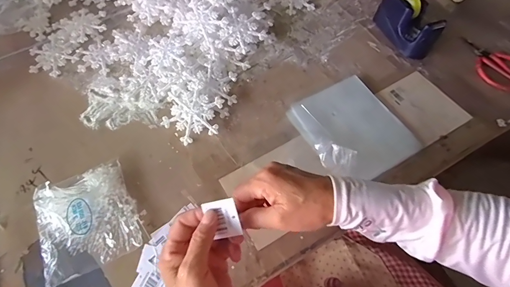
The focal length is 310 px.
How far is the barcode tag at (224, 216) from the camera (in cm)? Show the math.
Endpoints: (217, 200), (227, 238)
Actual span ≈ 4.1 cm
Span in pixels = √((227 - 217)² + (238 - 200)²) = 39 px
Depth = focal length · actual span / span in pixels = 310 · 4.1 / 39 = 32.6 cm
